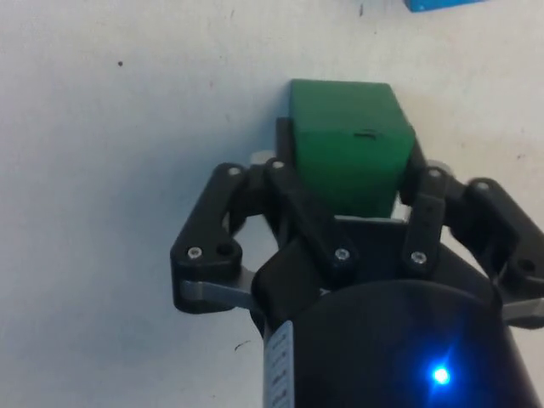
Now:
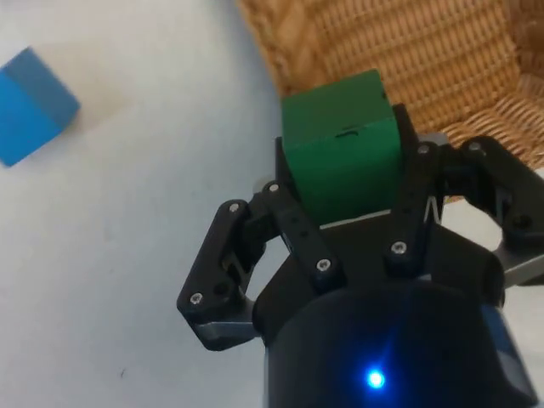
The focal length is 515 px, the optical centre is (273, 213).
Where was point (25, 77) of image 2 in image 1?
out of view
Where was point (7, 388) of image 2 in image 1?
[74, 325]
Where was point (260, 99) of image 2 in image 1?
out of view
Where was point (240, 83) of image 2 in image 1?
out of view
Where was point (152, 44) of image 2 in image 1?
out of view
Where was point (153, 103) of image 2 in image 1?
out of view
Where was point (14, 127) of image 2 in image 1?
out of view
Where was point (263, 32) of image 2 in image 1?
out of view
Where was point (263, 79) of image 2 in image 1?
out of view
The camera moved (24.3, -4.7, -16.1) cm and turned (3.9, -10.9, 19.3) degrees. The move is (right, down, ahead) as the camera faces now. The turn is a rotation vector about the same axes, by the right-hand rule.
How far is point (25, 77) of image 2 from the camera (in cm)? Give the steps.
Match in image 1: out of view, so can't triangulate
Estimated depth ≈ 33.0 cm
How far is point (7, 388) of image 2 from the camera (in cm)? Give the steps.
Match in image 1: (74, 325)
Lens distortion: small
With the camera's turn undone = (74, 325) rotated by (-3.9, 10.9, -19.3) degrees = (227, 398)
Disparity in x = 227 - 7 = 220 px
Pixels from centre = 227 - 273 = -46 px
Depth = (focal length * move right - pixels from centre * move ahead) / disparity = (515 * 24.3 - (-46) * (-16.1)) / 220 = (12514.5 - 740.6) / 220 = 11773.9 / 220 = 53.5 cm
